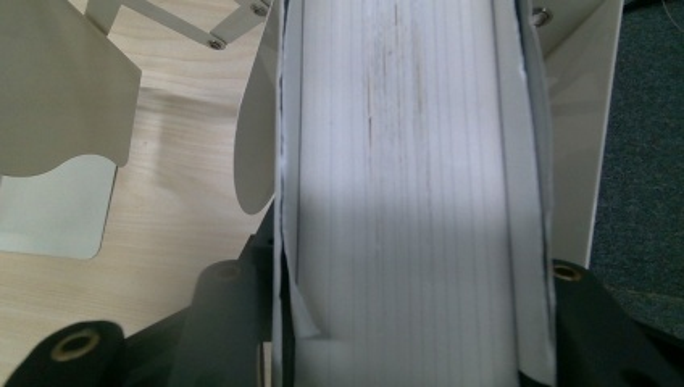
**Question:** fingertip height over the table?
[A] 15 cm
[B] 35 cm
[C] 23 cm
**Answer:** [A] 15 cm

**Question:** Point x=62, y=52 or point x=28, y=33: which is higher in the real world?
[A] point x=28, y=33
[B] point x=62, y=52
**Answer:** [A] point x=28, y=33

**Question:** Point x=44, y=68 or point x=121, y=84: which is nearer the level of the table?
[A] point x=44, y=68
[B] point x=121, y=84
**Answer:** [B] point x=121, y=84

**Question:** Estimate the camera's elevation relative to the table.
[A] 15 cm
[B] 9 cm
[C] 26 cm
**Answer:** [C] 26 cm

